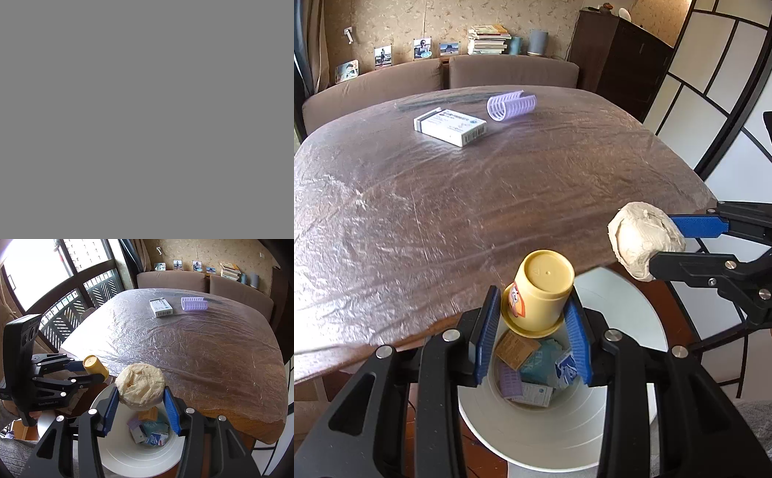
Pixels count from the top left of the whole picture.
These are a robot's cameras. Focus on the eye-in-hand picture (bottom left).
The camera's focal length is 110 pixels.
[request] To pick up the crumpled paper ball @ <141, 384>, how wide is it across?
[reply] Roughly 4.7 centimeters
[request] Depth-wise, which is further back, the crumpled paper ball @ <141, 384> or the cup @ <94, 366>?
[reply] The cup
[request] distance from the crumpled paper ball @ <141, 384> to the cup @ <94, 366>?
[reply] Roughly 8.1 centimeters
